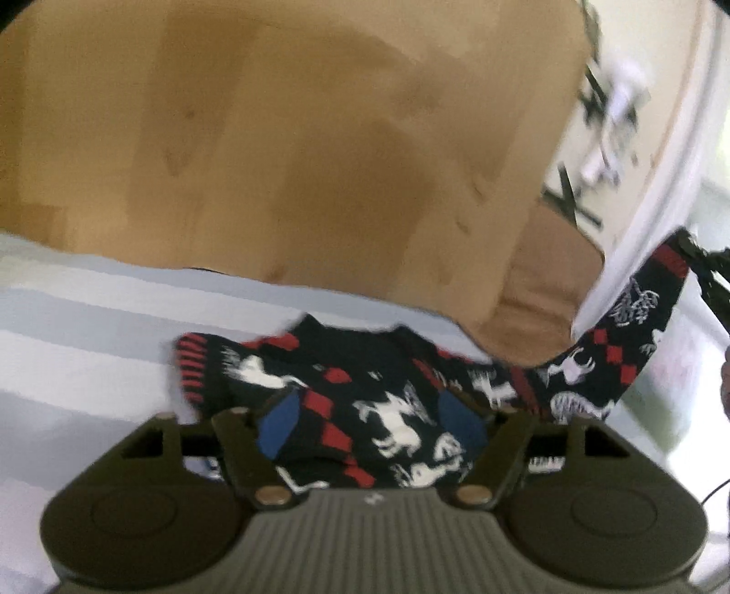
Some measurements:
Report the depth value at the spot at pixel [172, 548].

~39 millimetres.

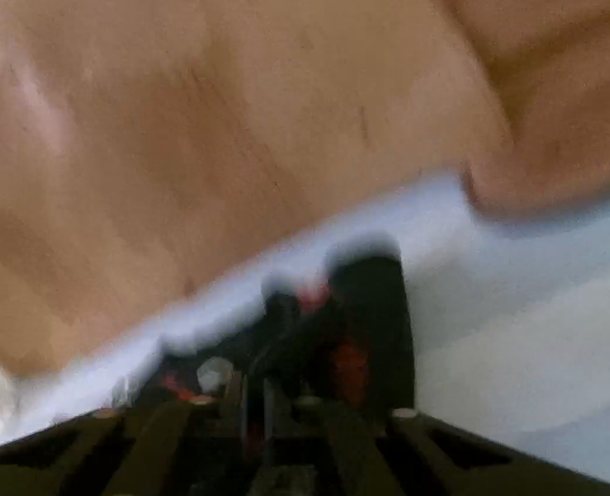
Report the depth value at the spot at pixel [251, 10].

~254 millimetres.

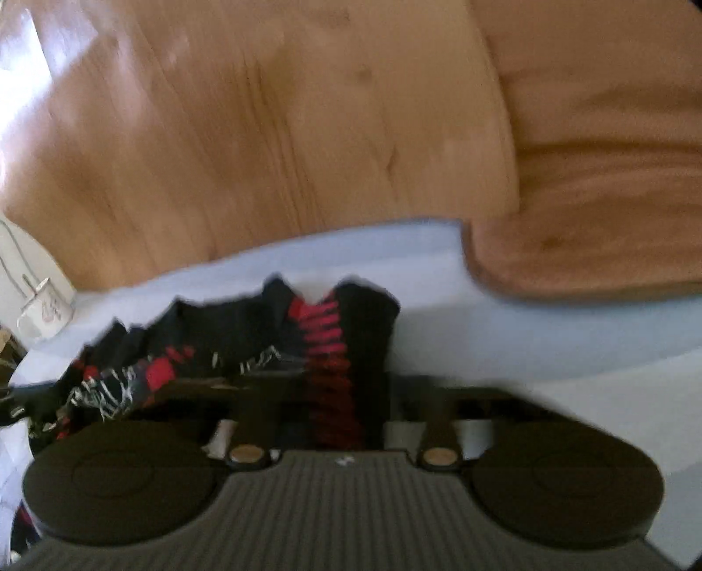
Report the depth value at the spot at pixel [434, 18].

~144 millimetres.

